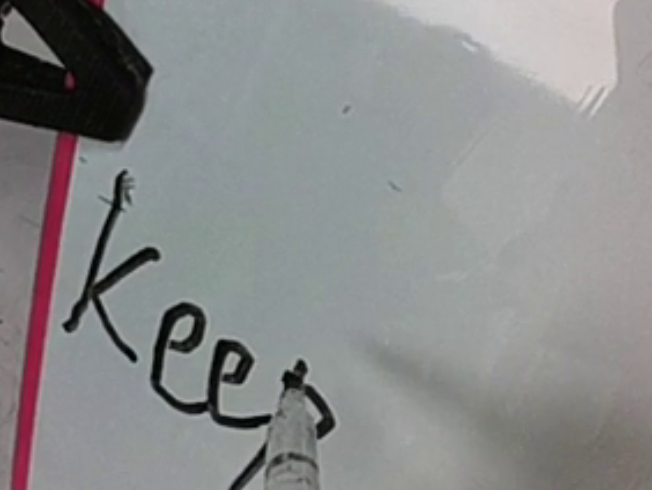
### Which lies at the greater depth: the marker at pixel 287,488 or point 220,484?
point 220,484

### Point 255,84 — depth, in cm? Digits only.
16.4

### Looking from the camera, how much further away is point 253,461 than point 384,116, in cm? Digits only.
3.4

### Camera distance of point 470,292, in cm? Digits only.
15.6

